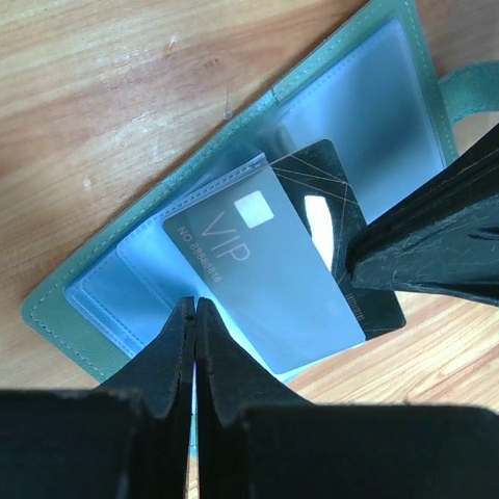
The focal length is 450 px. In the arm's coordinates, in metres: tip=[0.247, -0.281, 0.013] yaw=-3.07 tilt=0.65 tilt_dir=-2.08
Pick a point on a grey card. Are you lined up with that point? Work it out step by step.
Grey card: pixel (240, 236)
Where the gripper would land if lowered vertically: (187, 298)
Error right in the image: about 0.013 m
Error up in the image: about 0.025 m
Image right, in the arm's axes = (cos(yaw), sin(yaw)) = (cos(-3.07), sin(-3.07)) = (-0.997, -0.072)
Image up, in the arm's axes = (-sin(yaw), cos(yaw)) = (0.072, -0.997)
Move = error right * image right + error up * image up = 0.013 * (-0.997, -0.072) + 0.025 * (0.072, -0.997) = (-0.011, -0.026) m
Target = tip + move = (0.247, -0.281) + (-0.011, -0.026) = (0.236, -0.307) m
Distance to move = sqrt((-0.011)^2 + (-0.026)^2) = 0.028 m
Lined up (within 0.02 m)? 0.028 >= 0.02, so no
